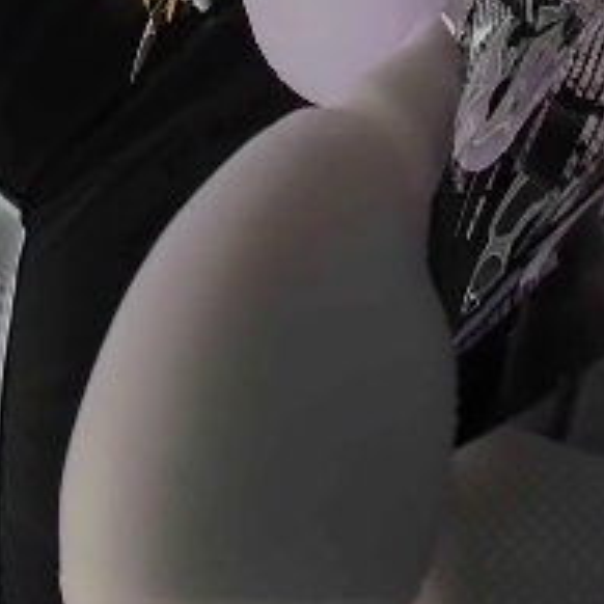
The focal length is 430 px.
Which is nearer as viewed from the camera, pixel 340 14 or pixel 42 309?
pixel 340 14

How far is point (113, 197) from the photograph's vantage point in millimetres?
1361

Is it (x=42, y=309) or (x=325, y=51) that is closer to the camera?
(x=325, y=51)

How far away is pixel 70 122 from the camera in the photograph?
1510mm

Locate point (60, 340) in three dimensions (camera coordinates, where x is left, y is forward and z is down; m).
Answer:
(0.790, 1.305, 0.122)

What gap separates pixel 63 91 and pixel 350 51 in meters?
1.579

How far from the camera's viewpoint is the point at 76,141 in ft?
5.166

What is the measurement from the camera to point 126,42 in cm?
133.6

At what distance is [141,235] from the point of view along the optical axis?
3.964 ft

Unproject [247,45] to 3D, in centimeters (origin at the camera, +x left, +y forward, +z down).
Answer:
(18.6, 119.7, -61.5)

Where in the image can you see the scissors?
[144, 32]

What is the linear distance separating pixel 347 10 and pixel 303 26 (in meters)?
0.029

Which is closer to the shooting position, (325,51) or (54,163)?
(325,51)

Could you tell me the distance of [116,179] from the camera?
1.384 meters

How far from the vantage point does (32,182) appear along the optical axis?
65.70 inches

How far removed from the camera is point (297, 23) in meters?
0.236

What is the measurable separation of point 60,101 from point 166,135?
0.545 meters

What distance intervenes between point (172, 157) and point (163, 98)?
25.9 centimetres
